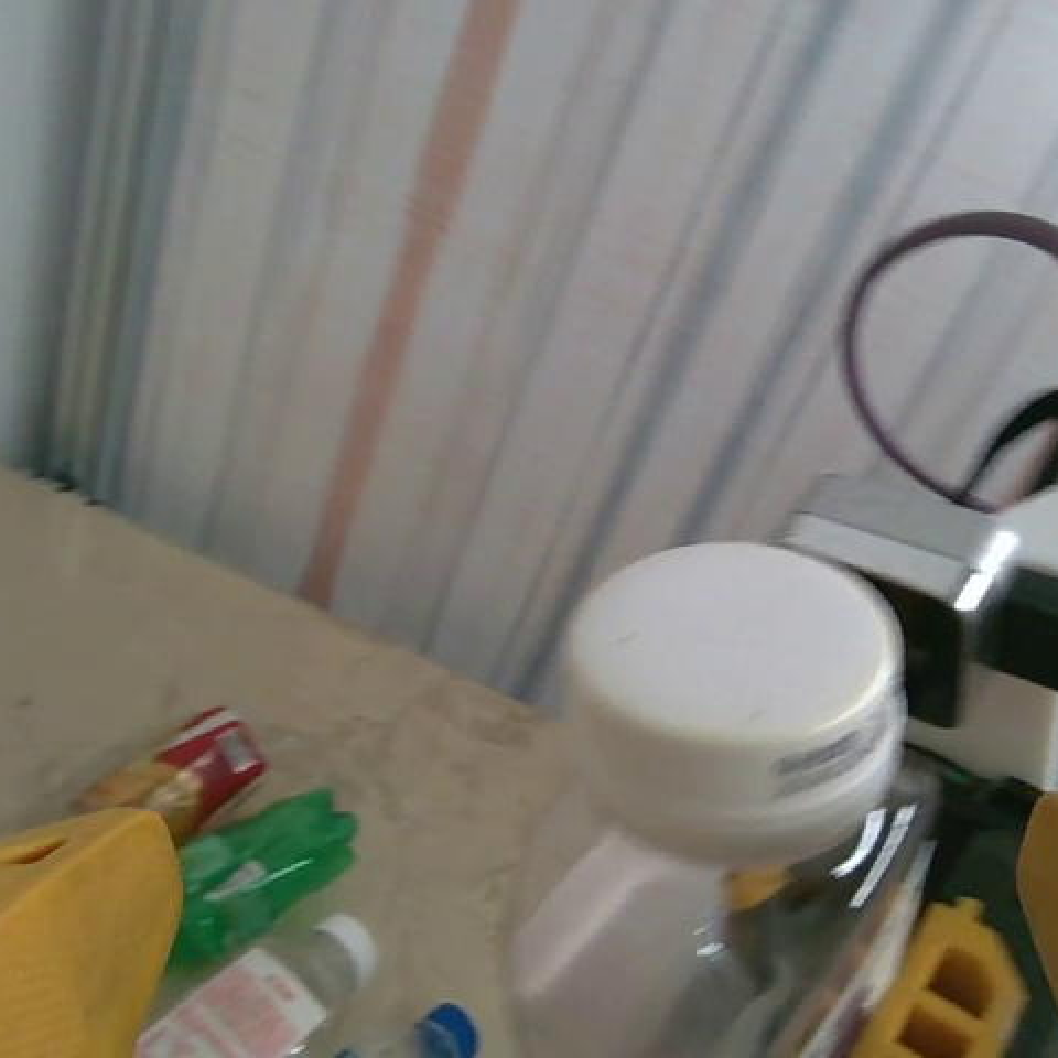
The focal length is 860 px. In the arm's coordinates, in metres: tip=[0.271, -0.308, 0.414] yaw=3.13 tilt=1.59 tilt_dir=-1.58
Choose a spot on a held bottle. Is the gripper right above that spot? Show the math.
Held bottle: pixel (735, 706)
Going straight down, the gripper lands at: (589, 837)
Gap right in the image ≈ 0.010 m
Gap up in the image ≈ 0.005 m
Image right, in the arm's axes = (cos(yaw), sin(yaw)) = (cos(3.13), sin(3.13)) = (-1.000, 0.012)
Image up, in the arm's axes = (-sin(yaw), cos(yaw)) = (-0.012, -1.000)
Move = gap right × image right + gap up × image up = 0.010 × (-1.000, 0.012) + 0.005 × (-0.012, -1.000) = (-0.010, -0.005) m
Goal = tip + move = (0.271, -0.308) + (-0.010, -0.005) = (0.261, -0.313) m
Length of the move = √((-0.010)² + (-0.005)²) = 0.011 m
Lined up (within 0.02 m)? 0.011 < 0.02, so yes
